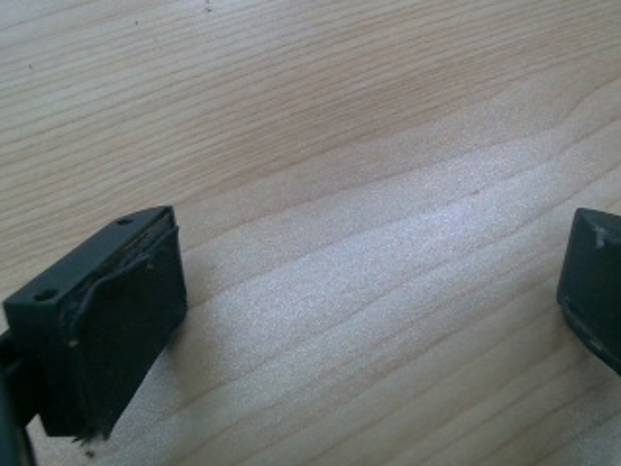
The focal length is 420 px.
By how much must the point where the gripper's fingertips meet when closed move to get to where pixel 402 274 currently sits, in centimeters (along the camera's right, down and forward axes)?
(0.9, 1.1, 1.7)

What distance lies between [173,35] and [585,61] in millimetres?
159

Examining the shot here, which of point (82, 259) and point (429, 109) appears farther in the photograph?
point (429, 109)

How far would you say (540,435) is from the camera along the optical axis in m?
0.109

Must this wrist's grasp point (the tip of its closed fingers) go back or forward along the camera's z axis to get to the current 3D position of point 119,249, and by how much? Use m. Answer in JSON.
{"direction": "back", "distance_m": 0.031}

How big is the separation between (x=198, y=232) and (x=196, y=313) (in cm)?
2.6

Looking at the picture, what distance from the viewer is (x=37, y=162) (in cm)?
15.0

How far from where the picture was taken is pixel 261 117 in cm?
15.1

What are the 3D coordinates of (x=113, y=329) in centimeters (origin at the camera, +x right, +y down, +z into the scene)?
(-3.4, 1.7, 7.6)

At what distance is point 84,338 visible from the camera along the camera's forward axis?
69 millimetres

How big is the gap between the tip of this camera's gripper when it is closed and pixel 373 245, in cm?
2.1

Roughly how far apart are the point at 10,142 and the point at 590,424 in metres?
0.204

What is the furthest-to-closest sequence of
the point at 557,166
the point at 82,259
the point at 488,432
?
1. the point at 557,166
2. the point at 488,432
3. the point at 82,259

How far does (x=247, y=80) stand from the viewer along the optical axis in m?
0.158

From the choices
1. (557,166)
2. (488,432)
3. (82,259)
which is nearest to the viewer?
(82,259)

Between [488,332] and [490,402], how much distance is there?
0.019 metres

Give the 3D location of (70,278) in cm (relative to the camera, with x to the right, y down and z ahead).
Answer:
(-3.8, 0.7, 7.1)

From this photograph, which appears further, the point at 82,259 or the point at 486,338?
the point at 486,338

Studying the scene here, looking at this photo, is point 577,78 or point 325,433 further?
point 577,78

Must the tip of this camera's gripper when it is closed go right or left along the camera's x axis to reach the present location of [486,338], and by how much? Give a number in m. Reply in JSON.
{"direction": "right", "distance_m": 0.032}

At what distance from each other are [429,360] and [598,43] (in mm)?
140

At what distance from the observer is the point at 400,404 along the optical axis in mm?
115

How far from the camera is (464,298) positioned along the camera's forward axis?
123mm

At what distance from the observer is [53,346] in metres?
0.067

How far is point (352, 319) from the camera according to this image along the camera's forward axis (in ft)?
0.405

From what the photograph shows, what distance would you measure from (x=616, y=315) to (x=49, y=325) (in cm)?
10.0

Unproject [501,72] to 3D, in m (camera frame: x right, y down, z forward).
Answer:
(0.072, -0.060, 0.152)
